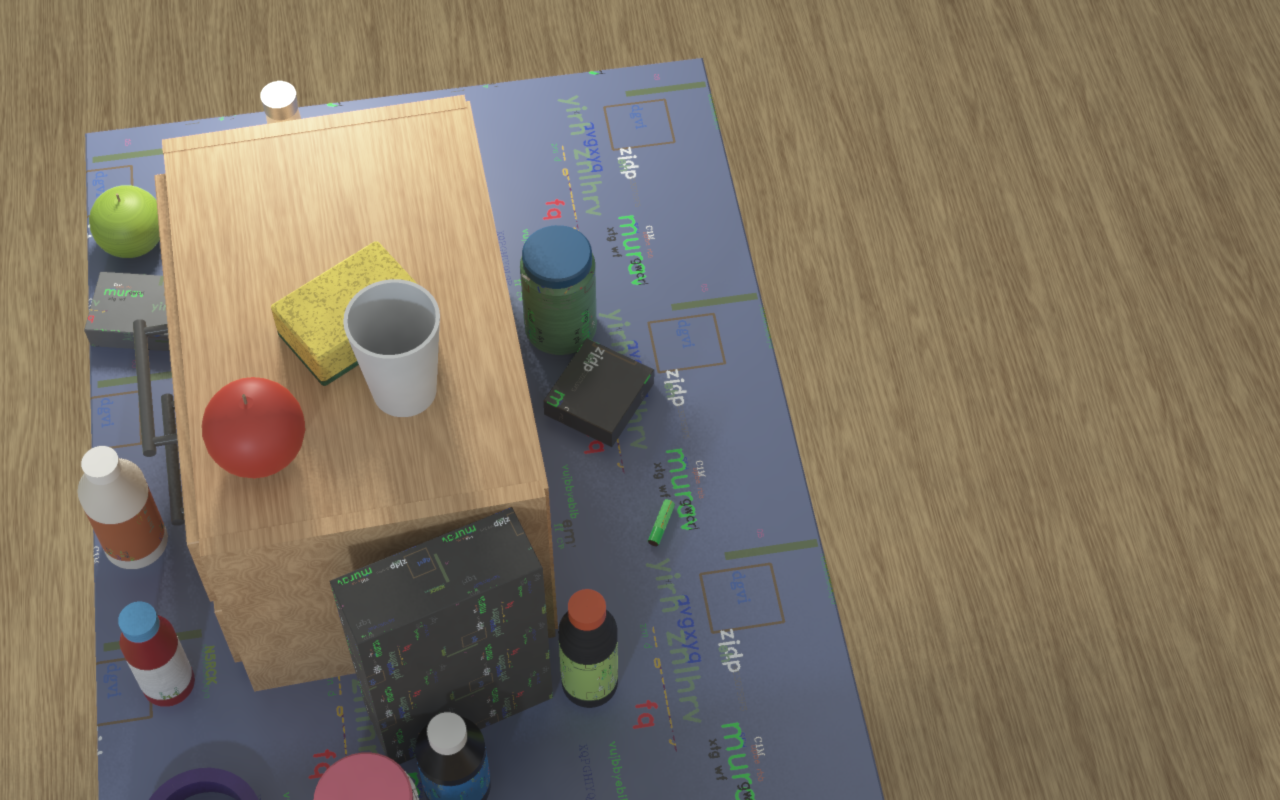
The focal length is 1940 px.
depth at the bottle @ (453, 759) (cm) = 151
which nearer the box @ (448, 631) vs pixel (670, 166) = box @ (448, 631)
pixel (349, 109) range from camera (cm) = 199
